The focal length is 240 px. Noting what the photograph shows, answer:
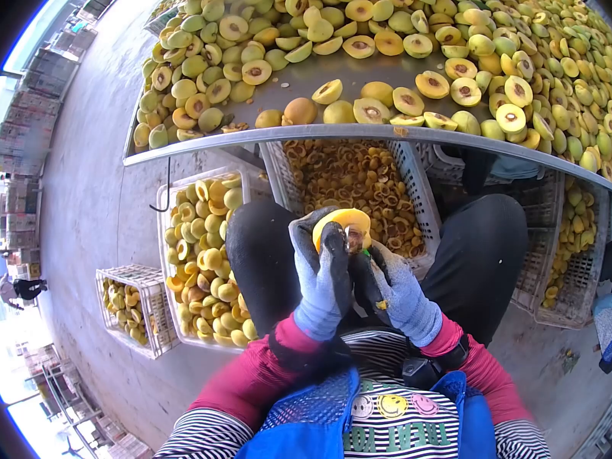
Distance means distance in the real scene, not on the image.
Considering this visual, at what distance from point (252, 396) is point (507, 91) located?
0.659 metres

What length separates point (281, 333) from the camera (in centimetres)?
26.1

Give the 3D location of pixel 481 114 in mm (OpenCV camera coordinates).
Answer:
(357, -244, 339)

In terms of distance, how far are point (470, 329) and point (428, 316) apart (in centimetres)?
11.5

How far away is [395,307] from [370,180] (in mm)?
521

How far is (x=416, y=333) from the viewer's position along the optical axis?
0.769ft

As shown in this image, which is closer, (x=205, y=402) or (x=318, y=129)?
(x=205, y=402)

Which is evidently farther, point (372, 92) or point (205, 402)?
point (372, 92)

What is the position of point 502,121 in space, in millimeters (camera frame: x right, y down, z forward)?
(334, -193, 265)

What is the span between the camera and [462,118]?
0.300 metres

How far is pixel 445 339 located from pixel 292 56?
0.537 m

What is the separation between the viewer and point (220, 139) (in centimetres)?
38.4

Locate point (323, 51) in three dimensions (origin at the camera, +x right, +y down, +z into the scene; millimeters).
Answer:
(28, -356, 369)

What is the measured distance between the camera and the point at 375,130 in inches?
12.62

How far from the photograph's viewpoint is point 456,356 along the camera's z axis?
21.7 cm

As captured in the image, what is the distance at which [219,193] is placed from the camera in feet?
2.035

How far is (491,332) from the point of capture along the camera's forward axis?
0.883 ft

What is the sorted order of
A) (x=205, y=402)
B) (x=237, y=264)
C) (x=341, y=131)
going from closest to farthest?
(x=205, y=402), (x=341, y=131), (x=237, y=264)

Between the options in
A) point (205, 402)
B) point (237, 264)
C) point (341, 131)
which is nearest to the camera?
point (205, 402)

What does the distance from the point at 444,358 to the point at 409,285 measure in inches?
4.60

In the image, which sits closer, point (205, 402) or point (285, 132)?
point (205, 402)

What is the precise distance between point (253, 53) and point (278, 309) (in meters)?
0.504

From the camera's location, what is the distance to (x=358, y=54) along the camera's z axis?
0.355m
